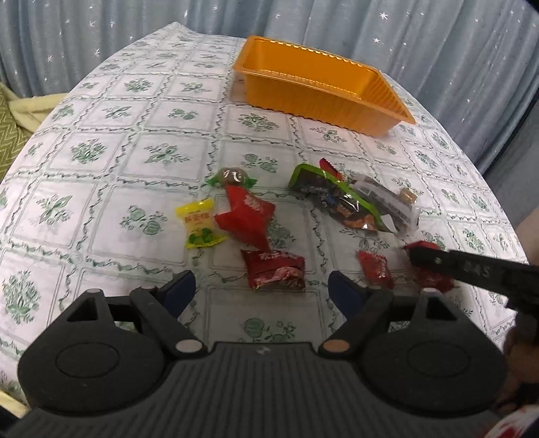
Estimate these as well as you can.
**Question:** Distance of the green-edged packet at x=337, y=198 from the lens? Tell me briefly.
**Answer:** Roughly 0.220 m.

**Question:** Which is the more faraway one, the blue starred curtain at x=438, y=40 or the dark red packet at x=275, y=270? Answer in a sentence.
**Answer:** The blue starred curtain is deeper.

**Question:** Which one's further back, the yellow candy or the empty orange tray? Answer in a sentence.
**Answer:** The more distant is the empty orange tray.

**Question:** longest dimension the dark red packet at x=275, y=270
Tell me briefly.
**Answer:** 0.044 m end to end.

